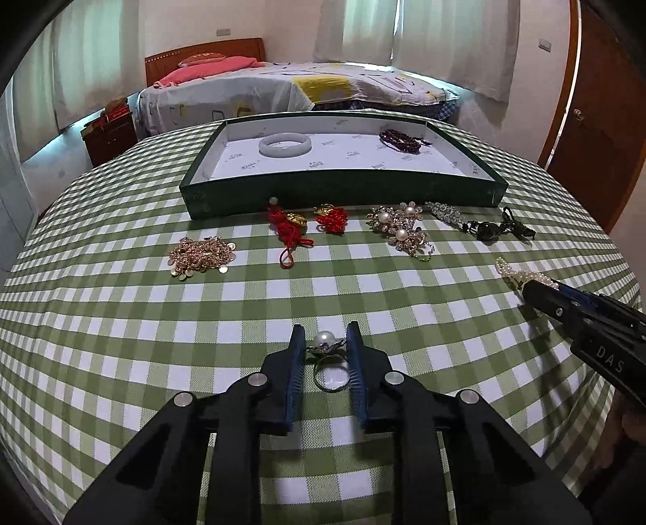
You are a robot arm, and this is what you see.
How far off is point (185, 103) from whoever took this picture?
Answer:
about 83 cm
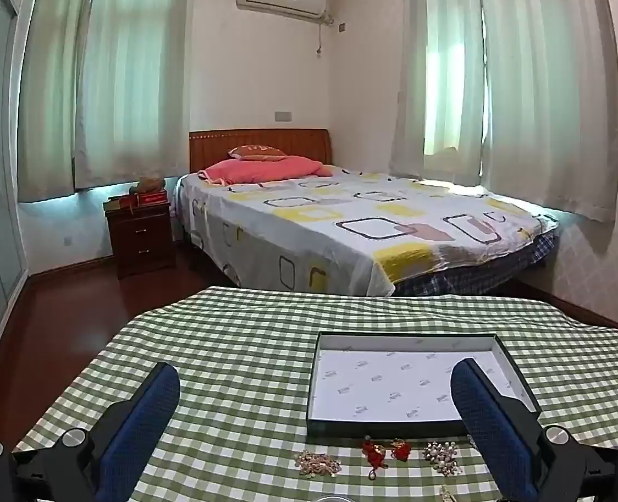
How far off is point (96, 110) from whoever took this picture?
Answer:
about 190 cm
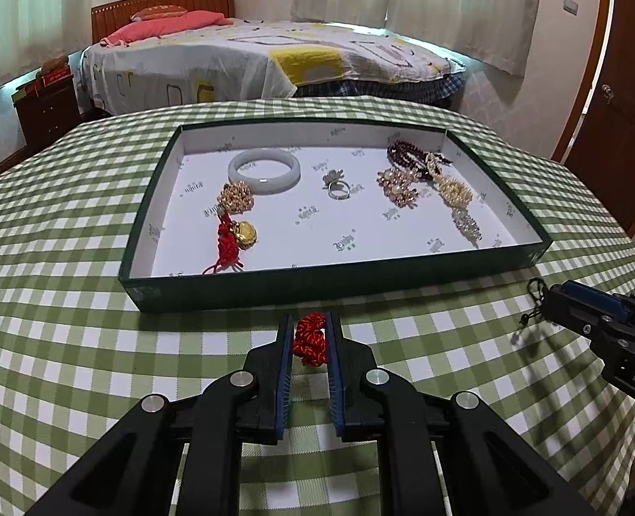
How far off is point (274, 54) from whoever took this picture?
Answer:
about 48 cm
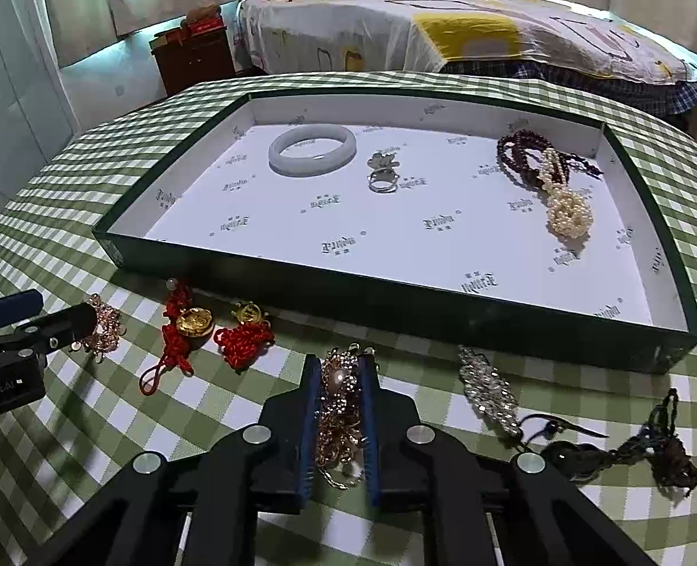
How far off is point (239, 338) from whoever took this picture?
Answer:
about 15 cm
